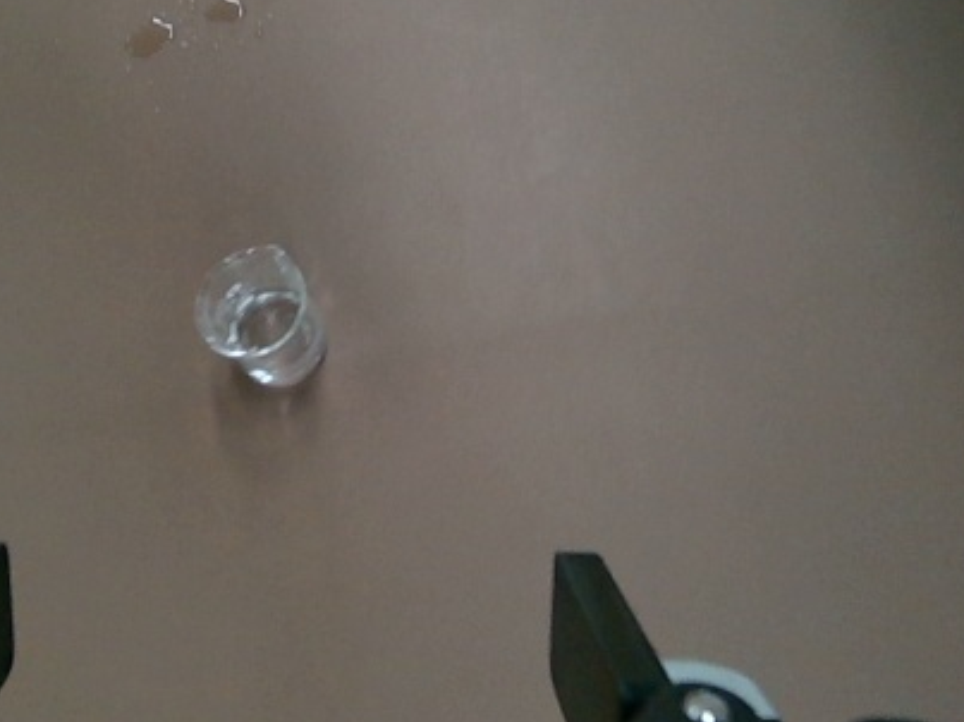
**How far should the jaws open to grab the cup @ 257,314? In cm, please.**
I'd say 5.5 centimeters.

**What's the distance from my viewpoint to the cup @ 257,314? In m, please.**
Around 0.452 meters.

